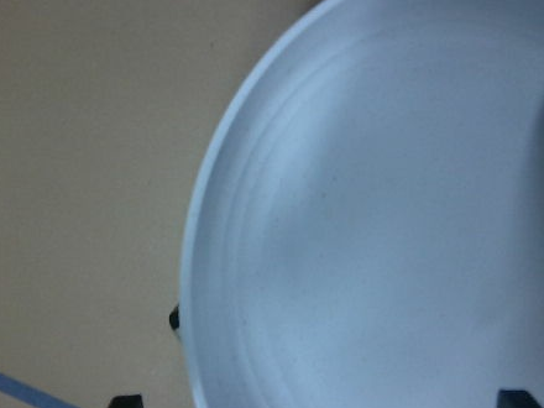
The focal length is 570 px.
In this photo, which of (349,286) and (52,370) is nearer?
(349,286)

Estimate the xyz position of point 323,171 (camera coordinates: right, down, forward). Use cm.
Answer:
(2.0, -1.3, 22.8)

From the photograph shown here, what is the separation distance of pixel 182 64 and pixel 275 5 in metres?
0.045

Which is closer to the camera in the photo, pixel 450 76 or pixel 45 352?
pixel 450 76

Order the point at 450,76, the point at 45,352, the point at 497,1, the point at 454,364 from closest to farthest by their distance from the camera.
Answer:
the point at 497,1
the point at 450,76
the point at 454,364
the point at 45,352

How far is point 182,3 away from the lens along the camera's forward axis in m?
0.235

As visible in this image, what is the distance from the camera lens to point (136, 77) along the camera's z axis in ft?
0.797

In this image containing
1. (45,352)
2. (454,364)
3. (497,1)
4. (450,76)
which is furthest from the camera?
(45,352)

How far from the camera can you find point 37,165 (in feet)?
0.841

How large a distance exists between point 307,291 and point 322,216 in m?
0.031

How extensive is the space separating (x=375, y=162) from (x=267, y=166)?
42mm

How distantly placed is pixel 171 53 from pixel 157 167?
4.9cm

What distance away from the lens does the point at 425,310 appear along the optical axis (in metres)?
0.234

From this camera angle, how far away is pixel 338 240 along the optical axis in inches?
9.15

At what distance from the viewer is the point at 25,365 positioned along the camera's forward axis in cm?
27.7

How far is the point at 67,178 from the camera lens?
25.6 cm

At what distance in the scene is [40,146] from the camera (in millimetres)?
254

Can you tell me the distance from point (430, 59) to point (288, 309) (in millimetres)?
112

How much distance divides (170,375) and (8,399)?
0.278 feet

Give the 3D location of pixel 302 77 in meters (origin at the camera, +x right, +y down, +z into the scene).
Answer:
(0.011, -0.048, 0.216)

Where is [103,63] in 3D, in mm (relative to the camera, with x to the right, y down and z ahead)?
(-72, -60, 244)

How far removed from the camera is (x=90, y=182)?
0.835 ft

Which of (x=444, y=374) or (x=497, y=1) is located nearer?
(x=497, y=1)
